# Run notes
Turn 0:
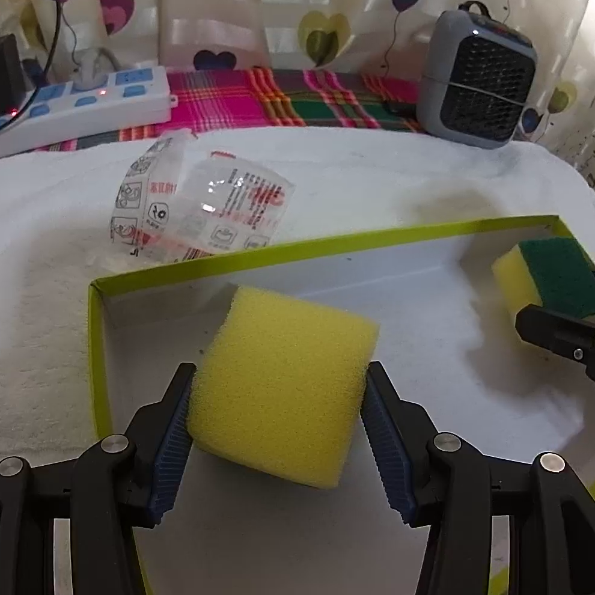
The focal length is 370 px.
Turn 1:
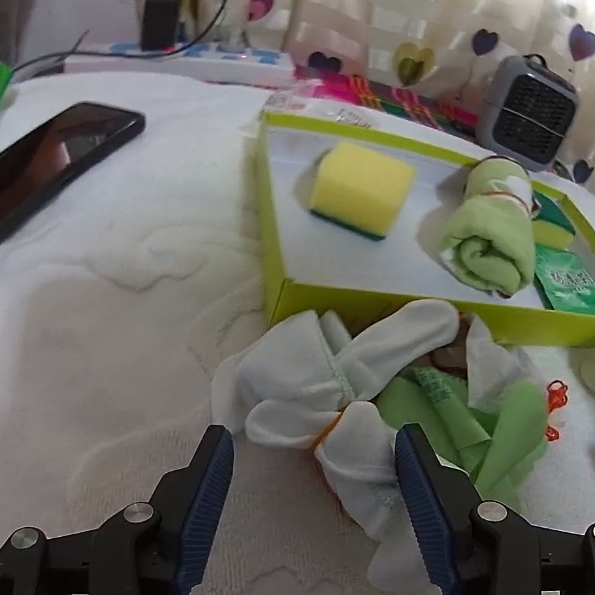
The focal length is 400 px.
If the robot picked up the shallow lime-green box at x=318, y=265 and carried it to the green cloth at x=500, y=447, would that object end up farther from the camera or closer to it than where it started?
Closer.
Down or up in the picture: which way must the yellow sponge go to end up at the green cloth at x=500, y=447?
Down.
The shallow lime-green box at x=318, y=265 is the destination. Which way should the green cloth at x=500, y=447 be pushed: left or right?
Left.
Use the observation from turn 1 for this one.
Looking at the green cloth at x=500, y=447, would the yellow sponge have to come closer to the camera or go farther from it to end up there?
Closer.
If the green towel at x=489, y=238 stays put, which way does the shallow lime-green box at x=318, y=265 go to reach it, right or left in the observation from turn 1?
Right.
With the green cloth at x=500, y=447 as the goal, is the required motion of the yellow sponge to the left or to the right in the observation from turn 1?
Right.
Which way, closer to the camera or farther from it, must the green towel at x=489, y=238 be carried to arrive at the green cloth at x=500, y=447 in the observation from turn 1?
Closer.
